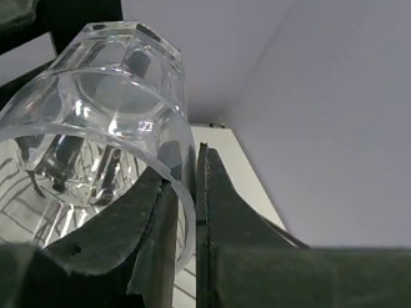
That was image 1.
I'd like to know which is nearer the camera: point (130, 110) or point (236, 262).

point (236, 262)

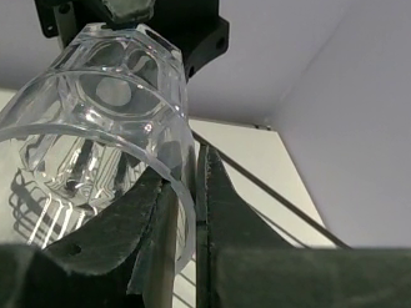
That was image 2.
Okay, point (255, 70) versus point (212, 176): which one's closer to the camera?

point (212, 176)

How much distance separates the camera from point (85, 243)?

roughly 8.0 cm

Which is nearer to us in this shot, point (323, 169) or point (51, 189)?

point (51, 189)

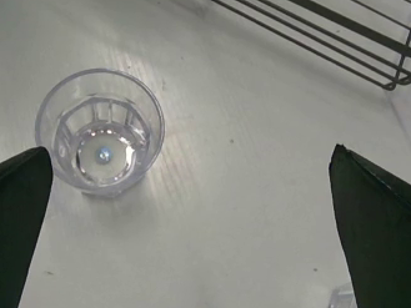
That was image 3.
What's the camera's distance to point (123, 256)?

roughly 39.2 cm

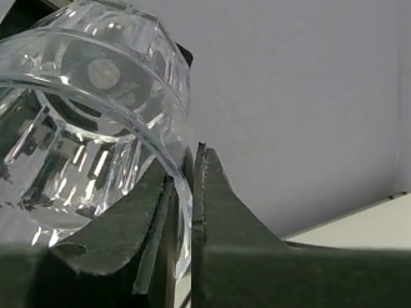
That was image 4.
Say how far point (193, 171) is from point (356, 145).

roughly 80.9 cm

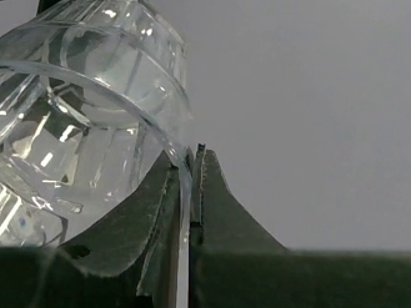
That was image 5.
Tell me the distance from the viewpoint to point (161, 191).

roughly 10.7 cm

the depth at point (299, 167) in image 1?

roughly 83.5 cm

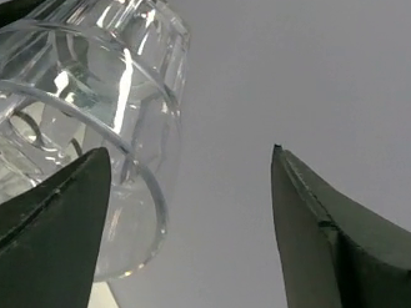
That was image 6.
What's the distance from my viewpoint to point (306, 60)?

roughly 70.4 cm

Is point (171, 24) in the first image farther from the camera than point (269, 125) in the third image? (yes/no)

yes

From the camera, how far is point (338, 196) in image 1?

roughly 76.3 cm

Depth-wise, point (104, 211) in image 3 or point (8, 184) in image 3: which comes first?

point (8, 184) in image 3

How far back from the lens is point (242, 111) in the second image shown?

roughly 97.8 cm

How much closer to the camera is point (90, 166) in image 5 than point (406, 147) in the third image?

28.0 cm

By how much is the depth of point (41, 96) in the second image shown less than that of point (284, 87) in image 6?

59.1 cm

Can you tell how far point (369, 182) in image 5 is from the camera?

roughly 67.2 cm

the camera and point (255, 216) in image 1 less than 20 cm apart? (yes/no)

yes

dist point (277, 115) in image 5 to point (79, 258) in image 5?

roughly 67.8 cm

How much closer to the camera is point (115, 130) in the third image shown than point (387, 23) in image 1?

27.4 cm

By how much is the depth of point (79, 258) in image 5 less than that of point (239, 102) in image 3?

36.5 cm

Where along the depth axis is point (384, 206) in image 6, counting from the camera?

roughly 65.0 cm

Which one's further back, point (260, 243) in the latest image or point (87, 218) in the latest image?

point (260, 243) in the latest image

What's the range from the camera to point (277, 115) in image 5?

roughly 73.5 cm

